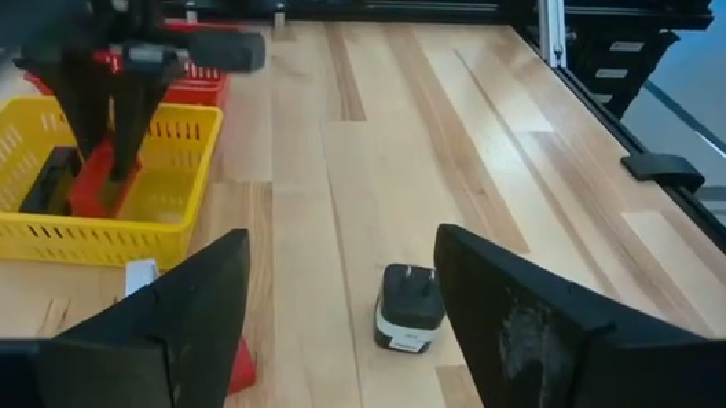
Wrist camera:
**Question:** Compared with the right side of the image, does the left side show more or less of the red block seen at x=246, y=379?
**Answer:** more

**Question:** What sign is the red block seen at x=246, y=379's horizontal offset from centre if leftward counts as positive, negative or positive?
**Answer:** positive

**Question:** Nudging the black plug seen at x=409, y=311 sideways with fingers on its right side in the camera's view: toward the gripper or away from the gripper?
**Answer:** toward the gripper

